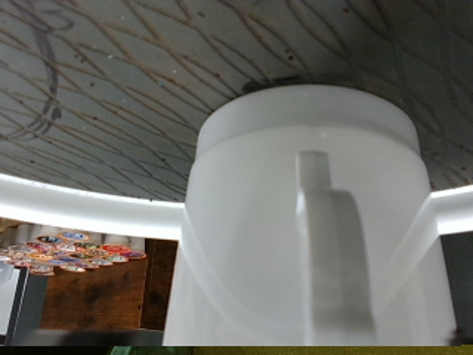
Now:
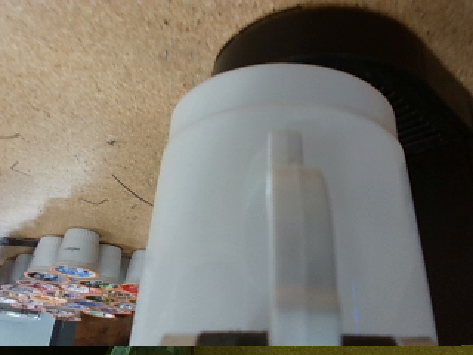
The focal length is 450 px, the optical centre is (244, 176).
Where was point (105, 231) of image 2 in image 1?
hidden
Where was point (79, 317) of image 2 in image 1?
[52, 271]
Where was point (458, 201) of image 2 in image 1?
hidden
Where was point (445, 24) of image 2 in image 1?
hidden
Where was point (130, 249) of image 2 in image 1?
hidden
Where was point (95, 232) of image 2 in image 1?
hidden
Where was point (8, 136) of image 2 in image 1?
hidden
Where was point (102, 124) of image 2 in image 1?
hidden
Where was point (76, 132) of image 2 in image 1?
hidden
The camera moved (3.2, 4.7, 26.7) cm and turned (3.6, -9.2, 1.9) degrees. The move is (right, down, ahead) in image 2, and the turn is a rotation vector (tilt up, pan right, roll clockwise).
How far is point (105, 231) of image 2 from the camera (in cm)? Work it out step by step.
Same point in image 1: hidden, so can't triangulate
Depth ≈ 49.3 cm
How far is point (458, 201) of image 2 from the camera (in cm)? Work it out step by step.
Same point in image 1: hidden, so can't triangulate
Depth ≈ 22.0 cm
